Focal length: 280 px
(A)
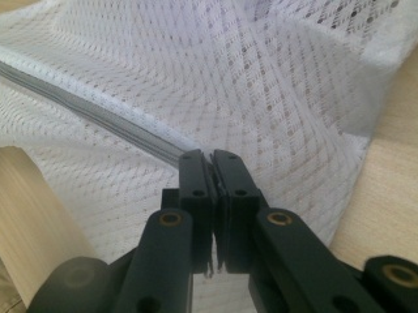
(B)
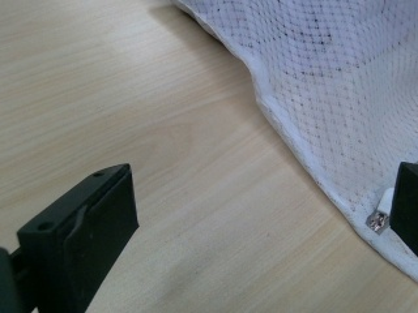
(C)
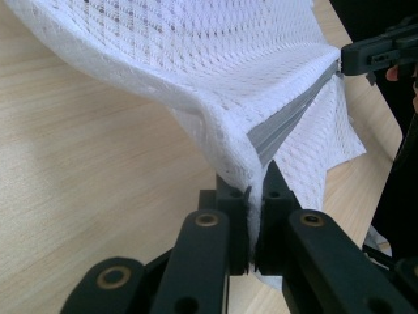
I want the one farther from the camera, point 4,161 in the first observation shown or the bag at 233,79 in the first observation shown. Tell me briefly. Point 4,161 in the first observation shown, by depth.
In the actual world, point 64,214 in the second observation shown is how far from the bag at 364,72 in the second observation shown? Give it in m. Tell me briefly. I'd say 0.221 m.
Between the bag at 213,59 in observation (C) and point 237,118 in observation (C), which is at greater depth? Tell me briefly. The bag at 213,59 in observation (C).
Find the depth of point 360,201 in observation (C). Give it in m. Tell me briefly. Its depth is about 0.307 m.
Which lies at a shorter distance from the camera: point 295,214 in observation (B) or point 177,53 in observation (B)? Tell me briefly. That would be point 295,214 in observation (B).
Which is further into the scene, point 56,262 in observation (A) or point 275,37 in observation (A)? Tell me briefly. Point 56,262 in observation (A) is deeper.
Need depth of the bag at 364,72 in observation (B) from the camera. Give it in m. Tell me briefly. The depth is 0.207 m.
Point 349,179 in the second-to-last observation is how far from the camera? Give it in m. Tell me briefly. Depth: 0.181 m.
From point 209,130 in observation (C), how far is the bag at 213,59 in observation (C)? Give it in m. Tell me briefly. Around 0.119 m.
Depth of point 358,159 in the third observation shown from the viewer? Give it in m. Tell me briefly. Looks like 0.341 m.
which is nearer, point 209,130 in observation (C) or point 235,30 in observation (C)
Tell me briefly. Point 209,130 in observation (C) is closer to the camera.
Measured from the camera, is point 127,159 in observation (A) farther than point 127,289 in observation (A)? Yes
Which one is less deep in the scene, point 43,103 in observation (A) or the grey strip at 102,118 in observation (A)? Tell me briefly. The grey strip at 102,118 in observation (A) is closest.
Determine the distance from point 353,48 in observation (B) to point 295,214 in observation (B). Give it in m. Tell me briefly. Around 0.143 m, point to point.
